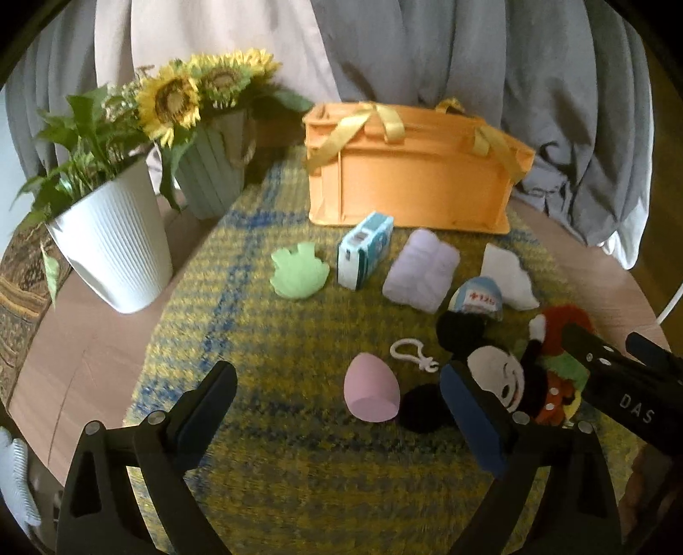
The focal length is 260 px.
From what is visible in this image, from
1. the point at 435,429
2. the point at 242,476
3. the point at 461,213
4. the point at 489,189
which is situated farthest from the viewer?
the point at 461,213

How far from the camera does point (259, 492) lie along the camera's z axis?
132 mm

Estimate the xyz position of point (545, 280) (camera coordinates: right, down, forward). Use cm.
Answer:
(27.2, -1.2, 26.5)

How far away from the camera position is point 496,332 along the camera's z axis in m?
0.218

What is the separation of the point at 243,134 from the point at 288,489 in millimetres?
414

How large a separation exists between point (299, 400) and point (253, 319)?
0.294ft

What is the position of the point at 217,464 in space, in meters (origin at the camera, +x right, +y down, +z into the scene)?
(-0.086, 0.124, 0.143)

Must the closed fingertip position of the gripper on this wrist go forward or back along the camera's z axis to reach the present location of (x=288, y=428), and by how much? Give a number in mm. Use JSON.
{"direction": "forward", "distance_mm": 36}

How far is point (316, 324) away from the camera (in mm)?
231

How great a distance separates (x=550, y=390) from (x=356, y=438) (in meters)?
0.145

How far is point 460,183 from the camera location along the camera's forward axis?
281 mm

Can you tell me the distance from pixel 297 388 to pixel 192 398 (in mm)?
120

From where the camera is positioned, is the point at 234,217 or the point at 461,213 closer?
the point at 461,213

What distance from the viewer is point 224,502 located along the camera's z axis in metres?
0.123

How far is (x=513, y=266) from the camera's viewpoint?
0.259 metres

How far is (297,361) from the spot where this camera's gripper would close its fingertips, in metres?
0.085

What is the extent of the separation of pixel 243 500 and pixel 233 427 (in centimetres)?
5.7

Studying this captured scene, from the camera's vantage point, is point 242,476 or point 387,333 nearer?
point 242,476

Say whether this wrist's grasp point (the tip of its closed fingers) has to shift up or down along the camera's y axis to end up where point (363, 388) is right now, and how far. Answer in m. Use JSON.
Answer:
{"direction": "down", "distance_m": 0.028}

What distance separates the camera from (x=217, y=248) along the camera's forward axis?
309 mm

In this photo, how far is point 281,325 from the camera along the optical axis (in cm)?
22.9

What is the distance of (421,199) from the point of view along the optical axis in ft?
0.997

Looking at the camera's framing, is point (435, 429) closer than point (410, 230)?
Yes

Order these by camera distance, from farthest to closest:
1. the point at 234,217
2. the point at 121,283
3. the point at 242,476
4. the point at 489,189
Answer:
the point at 234,217
the point at 489,189
the point at 121,283
the point at 242,476

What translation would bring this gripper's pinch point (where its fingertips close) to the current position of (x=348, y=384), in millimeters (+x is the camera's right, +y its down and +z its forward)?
(7, 29, 38)

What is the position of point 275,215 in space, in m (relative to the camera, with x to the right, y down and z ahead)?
(-0.089, -0.107, 0.360)

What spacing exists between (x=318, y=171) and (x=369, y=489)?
0.320 meters
